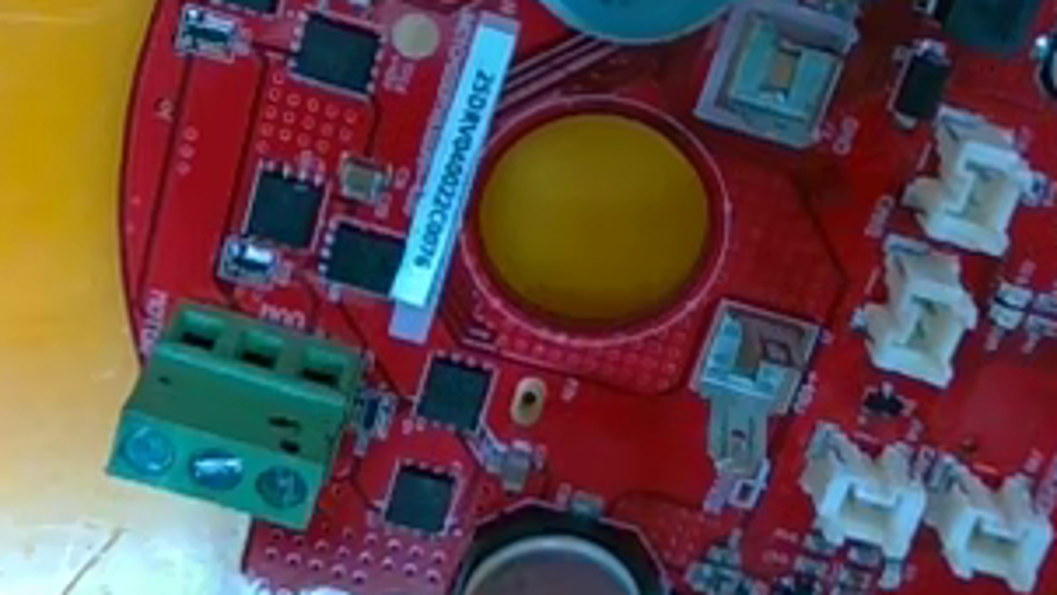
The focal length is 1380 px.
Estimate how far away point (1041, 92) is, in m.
0.10
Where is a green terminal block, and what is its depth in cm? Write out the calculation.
Position in the image: (229, 411)
Edge pixels: (139, 382), (336, 443)
Size in pixels = √((336 − 139)² + (443 − 382)²) = 206 px
Real size ≈ 1.5 cm
Depth = focal length × real size / size in pixels = 1380 × 1.5 / 206 = 10.0 cm
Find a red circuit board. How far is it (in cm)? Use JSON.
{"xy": [631, 425], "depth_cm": 11.5}
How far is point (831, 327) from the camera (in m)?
0.11
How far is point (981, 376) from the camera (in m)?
0.11
